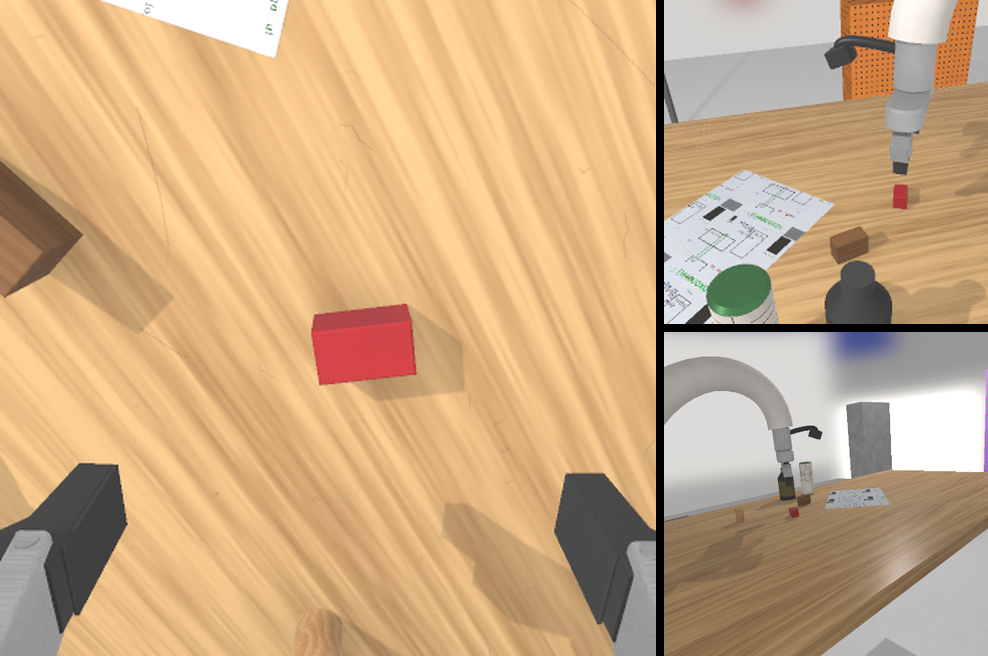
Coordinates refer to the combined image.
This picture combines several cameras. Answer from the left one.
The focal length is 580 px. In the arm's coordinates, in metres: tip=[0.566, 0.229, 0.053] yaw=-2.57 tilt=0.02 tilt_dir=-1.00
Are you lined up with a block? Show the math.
Block: at (364, 343)
Going straight down, the gripper lands at: (345, 370)
Offset right in the picture: about 0.006 m
Offset up in the picture: about 0.011 m
Picture right, in the arm's axes = (cos(yaw), sin(yaw)) = (cos(-2.57), sin(-2.57)) = (-0.841, -0.541)
Picture up, in the arm's axes = (-sin(yaw), cos(yaw)) = (0.541, -0.841)
Move = offset right * picture right + offset up * picture up = 0.006 * (-0.841, -0.541) + 0.011 * (0.541, -0.841) = (0.001, -0.012) m
New position = tip + move = (0.566, 0.229) + (0.001, -0.012) = (0.567, 0.217) m
Length of the move = sqrt(0.001^2 + (-0.012)^2) = 0.012 m
Lined up (within 0.02 m)? 0.012 < 0.02, so yes
